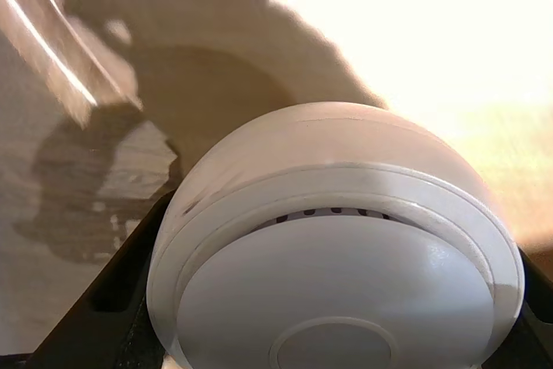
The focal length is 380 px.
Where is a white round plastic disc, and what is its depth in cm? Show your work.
Pixel: (335, 314)
Edges: (176, 316), (493, 316)
Size in pixels = 493 - 176 = 317 px
Actual size ≈ 6.7 cm
Depth = focal length · actual size / size in pixels = 380 · 6.7 / 317 = 8.0 cm
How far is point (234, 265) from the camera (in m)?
0.072
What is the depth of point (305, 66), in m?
0.145
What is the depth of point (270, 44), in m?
0.140
